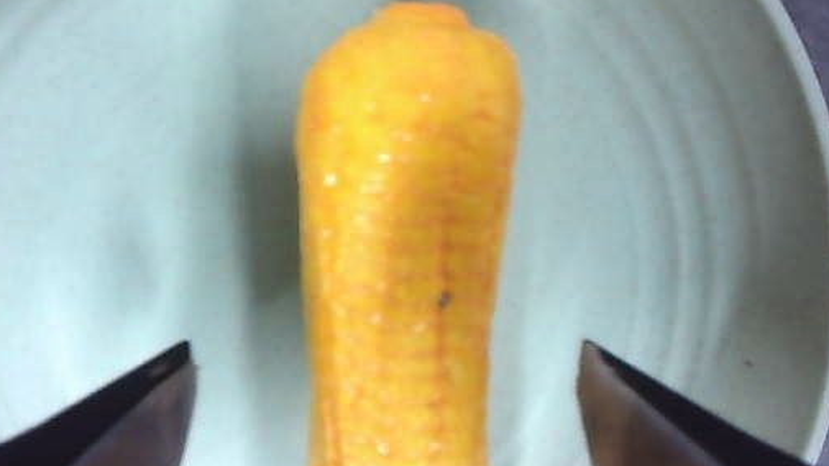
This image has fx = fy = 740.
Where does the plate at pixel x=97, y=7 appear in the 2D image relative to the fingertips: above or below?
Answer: above
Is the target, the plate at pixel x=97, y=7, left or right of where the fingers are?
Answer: left
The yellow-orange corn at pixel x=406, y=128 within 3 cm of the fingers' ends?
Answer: no
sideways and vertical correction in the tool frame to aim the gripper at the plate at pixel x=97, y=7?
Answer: left 5.8 cm, then up 5.8 cm
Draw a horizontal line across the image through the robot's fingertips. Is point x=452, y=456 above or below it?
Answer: below
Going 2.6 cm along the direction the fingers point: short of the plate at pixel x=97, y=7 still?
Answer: yes
